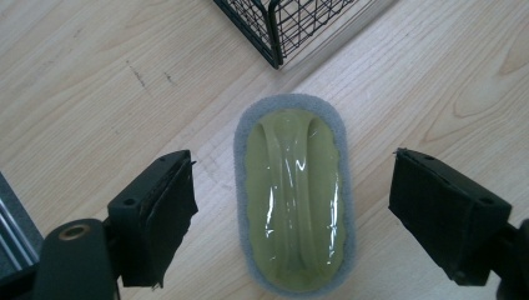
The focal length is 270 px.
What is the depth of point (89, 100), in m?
0.233
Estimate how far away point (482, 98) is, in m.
0.192
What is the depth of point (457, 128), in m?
0.191
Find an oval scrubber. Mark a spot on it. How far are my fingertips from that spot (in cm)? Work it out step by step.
Where the fingertips would meet: pixel (287, 168), depth ≈ 11.4 cm
Oval scrubber: pixel (291, 149), depth ≈ 15.8 cm
Ahead = object depth - fingertip depth = 15.8 - 11.4 = 4.4 cm
Right of the fingertips ≈ 0.6 cm
Down from the fingertips ≈ -0.8 cm
Total distance = sqrt(ahead^2 + right^2 + down^2) = sqrt(4.4^2 + 0.6^2 + (-0.8)^2) = 4.5 cm
